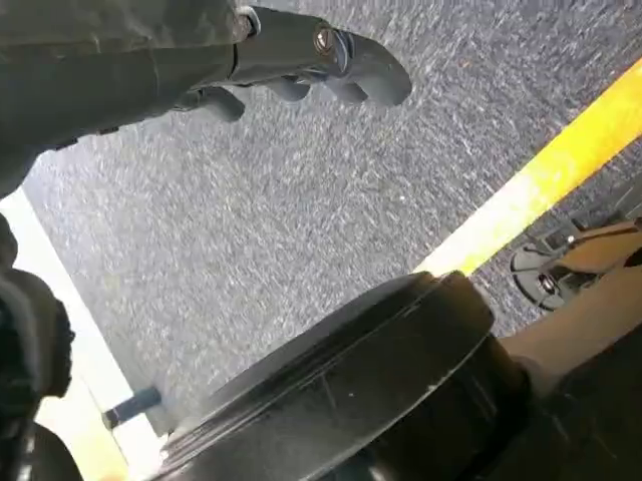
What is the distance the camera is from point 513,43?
0.539m

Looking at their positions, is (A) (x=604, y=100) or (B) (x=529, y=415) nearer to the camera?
(B) (x=529, y=415)

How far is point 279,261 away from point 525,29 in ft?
1.827

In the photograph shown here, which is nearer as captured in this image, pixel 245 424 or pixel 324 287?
pixel 245 424

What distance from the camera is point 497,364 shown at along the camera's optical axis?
4.26 inches

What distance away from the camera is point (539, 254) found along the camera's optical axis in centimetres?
54.9

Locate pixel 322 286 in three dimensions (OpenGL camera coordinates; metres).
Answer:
(0.002, -0.085, -0.799)

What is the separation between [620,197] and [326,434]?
0.545 m

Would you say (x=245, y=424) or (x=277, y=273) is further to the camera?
(x=277, y=273)

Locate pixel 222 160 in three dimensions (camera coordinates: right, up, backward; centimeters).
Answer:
(-21.2, 17.1, -91.6)

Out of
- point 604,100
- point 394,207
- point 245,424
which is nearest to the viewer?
point 245,424

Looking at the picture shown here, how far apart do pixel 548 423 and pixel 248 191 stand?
825 millimetres

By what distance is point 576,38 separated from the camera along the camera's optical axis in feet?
1.629

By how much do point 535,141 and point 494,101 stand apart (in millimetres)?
75

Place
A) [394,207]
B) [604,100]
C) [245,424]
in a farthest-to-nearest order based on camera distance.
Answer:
[394,207], [604,100], [245,424]

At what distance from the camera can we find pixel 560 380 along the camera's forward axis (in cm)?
10.0

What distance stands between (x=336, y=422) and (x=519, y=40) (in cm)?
58.5

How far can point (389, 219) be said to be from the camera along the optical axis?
2.267ft

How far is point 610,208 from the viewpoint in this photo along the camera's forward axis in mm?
505

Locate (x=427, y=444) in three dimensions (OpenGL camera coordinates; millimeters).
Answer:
(22, -43, -89)

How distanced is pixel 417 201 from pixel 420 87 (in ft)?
0.545

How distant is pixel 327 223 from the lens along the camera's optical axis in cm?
77.0

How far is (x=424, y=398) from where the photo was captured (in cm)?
9.2
